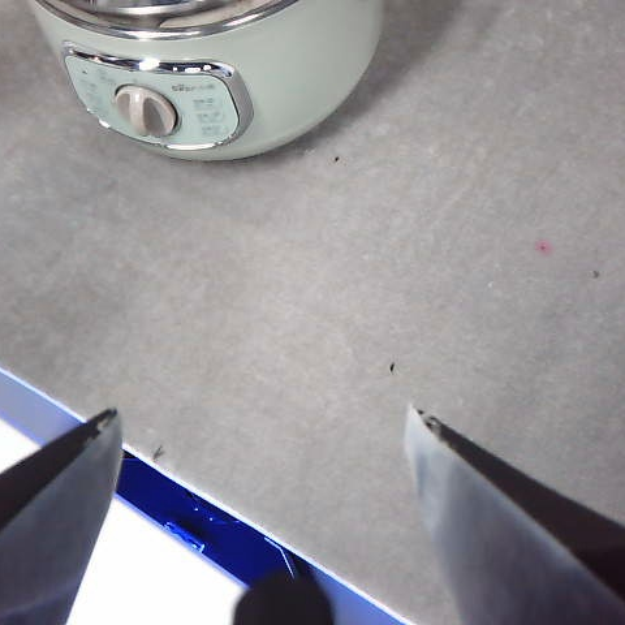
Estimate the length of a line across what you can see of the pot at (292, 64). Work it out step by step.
True size ≈ 19.5 cm
Opposite edges: (69, 80), (358, 80)
Size in pixels = 358 − 69 = 289 px
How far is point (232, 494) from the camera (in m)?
0.366
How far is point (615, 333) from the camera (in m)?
0.374
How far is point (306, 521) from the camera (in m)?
0.356
